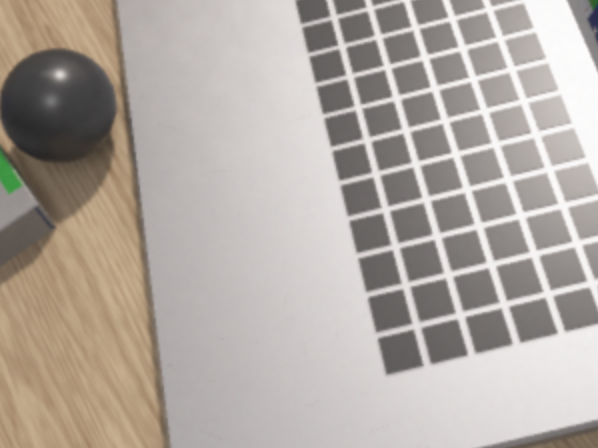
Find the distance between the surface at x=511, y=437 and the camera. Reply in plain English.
I'd estimate 42.5 cm.

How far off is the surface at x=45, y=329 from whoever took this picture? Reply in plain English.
49.2 cm.

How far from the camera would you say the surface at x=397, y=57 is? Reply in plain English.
It's 51.2 cm away.

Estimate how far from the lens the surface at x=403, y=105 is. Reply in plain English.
I'd estimate 49.9 cm.

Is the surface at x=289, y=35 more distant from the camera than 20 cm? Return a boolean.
True

